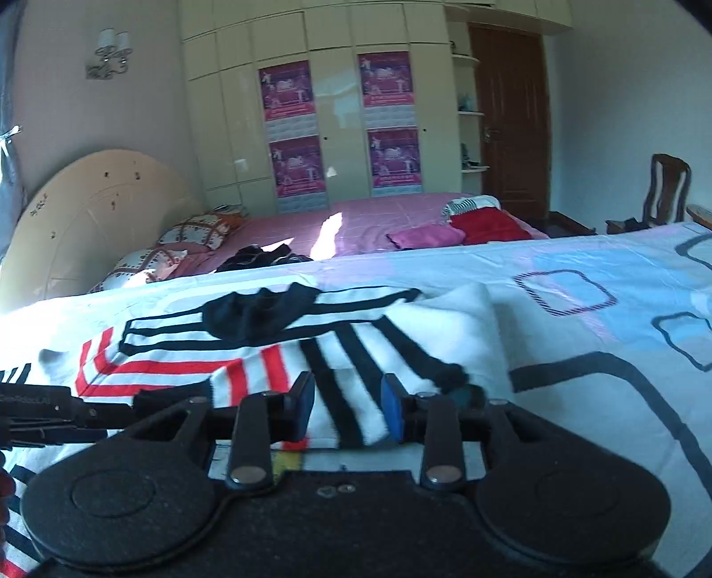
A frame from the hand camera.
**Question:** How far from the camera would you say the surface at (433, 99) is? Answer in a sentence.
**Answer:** The camera is separated from the surface at (433, 99) by 83 inches.

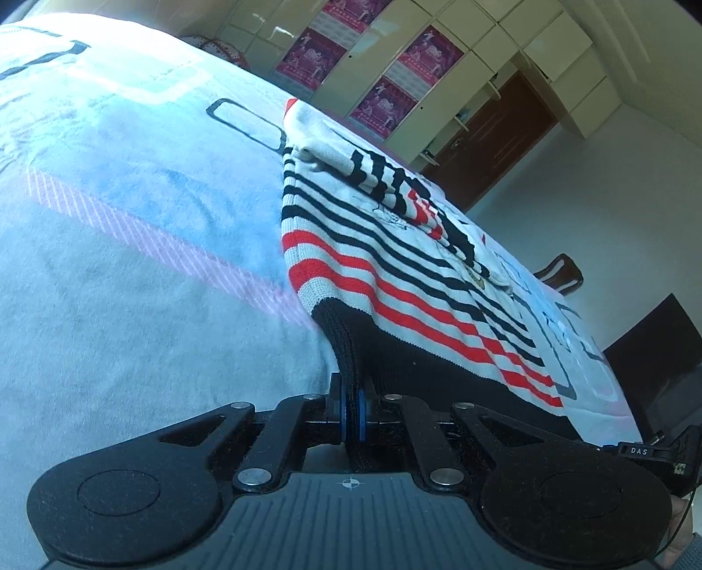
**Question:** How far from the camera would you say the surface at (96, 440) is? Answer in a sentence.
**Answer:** The camera is separated from the surface at (96, 440) by 3 inches.

